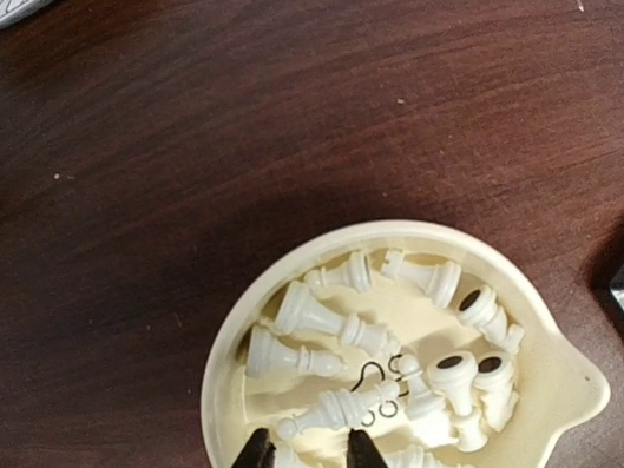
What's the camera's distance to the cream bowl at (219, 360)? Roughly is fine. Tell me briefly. Depth: 12 cm.
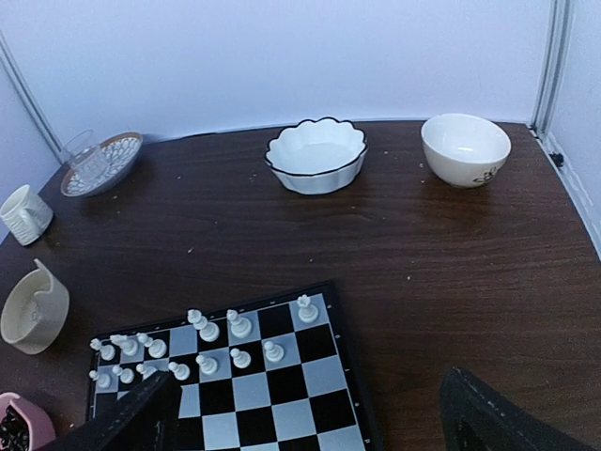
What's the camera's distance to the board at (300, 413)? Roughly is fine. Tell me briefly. Depth: 22 cm.
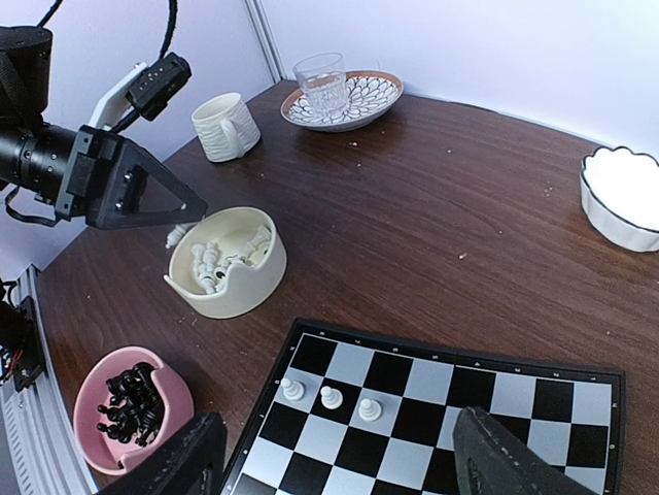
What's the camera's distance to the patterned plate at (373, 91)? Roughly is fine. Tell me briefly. Depth: 58 cm.
